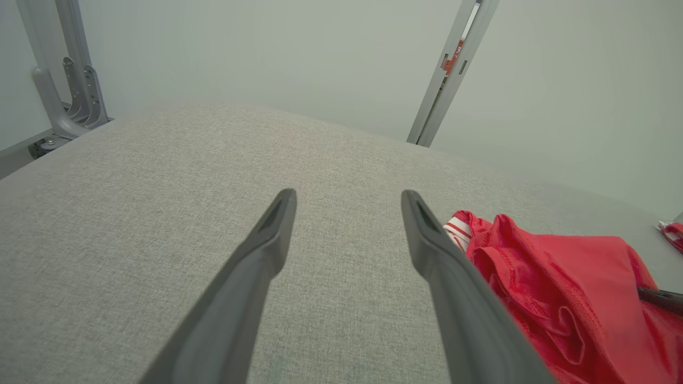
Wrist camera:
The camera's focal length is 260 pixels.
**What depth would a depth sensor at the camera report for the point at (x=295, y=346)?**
0.165 metres.

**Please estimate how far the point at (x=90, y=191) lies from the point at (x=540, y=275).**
0.382 metres.

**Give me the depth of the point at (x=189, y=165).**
0.277 metres.

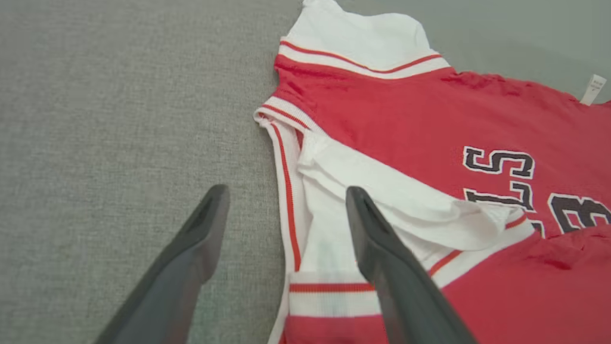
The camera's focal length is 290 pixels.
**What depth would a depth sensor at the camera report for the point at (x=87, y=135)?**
0.149 metres.

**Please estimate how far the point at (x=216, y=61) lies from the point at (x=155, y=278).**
0.180 metres.

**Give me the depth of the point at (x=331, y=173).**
0.167 metres.

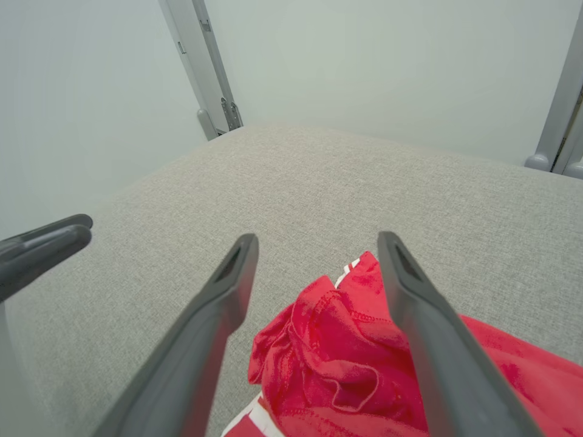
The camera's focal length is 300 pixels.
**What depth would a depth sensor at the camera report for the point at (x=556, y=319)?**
0.188 metres.

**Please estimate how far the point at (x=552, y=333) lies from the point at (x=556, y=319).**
0.012 metres.

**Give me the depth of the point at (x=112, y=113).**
0.838 metres.

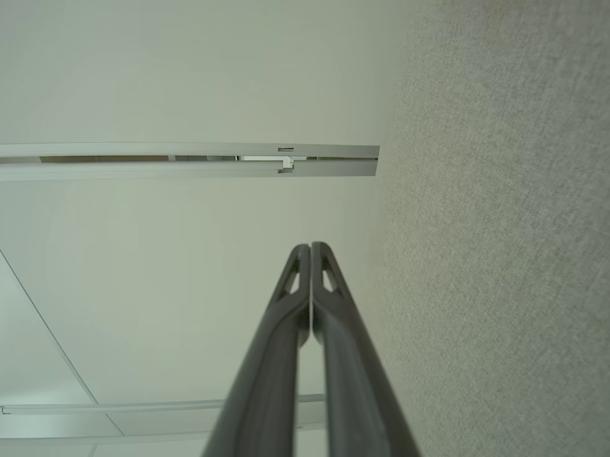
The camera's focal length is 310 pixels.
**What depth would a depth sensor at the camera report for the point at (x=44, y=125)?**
0.610 metres.

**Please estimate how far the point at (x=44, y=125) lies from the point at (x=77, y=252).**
0.319 metres.

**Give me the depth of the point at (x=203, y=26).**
0.557 metres.

